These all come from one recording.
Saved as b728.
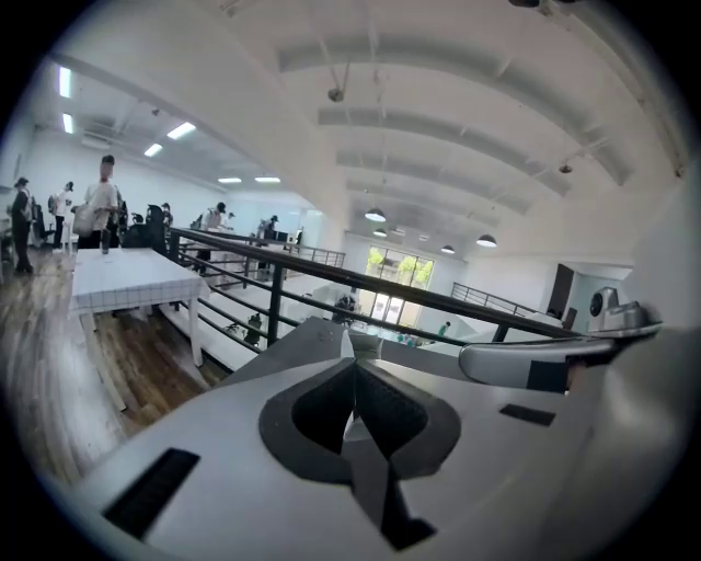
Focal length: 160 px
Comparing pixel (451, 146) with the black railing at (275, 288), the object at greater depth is pixel (451, 146).
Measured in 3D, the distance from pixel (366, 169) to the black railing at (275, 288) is four hundred sixty-one centimetres.
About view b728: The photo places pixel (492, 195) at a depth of three hundred forty-six centimetres.
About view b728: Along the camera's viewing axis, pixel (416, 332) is eighty-nine centimetres out.
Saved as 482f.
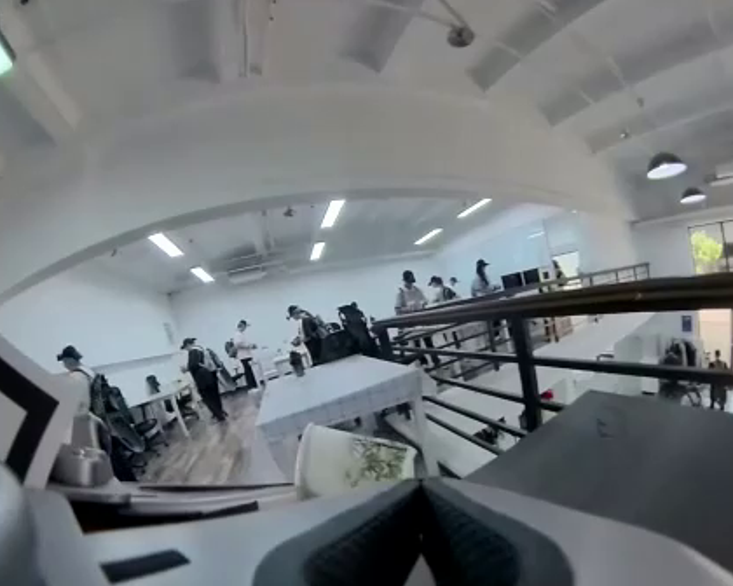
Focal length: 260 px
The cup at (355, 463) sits sixteen centimetres from the camera.
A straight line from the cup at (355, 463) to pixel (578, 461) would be forty-one centimetres long.
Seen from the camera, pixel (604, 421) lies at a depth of thirty-five centimetres.
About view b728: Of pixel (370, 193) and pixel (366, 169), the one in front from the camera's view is pixel (366, 169).
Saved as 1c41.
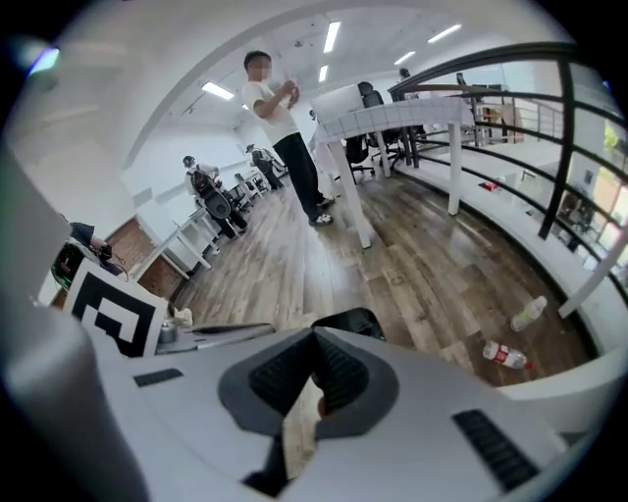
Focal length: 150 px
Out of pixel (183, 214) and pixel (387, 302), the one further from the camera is pixel (183, 214).
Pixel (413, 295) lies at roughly sixty-one centimetres from the camera.
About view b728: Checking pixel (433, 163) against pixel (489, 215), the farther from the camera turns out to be pixel (489, 215).
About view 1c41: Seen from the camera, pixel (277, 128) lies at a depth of one hundred centimetres.
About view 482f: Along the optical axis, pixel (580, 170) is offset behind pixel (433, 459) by two hundred thirty-eight centimetres.
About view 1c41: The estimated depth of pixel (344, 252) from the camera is one hundred three centimetres.
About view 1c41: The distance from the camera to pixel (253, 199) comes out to four hundred fifty-seven centimetres.
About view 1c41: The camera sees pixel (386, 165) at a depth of one hundred fifty-seven centimetres.
